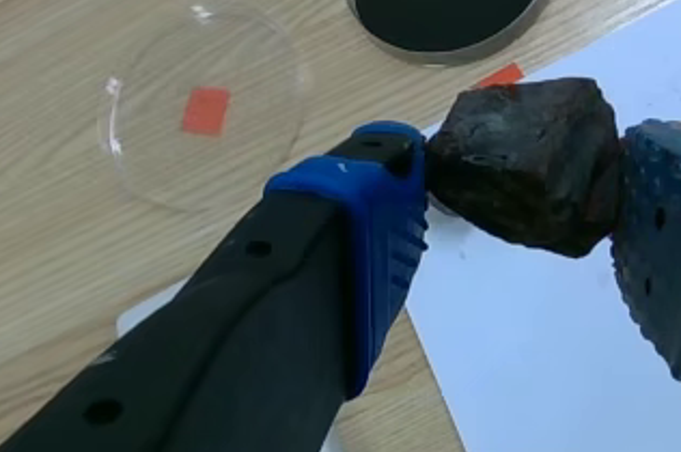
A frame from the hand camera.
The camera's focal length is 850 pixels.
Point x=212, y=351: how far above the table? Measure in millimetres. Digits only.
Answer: 219
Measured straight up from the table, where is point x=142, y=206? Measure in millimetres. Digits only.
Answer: 0
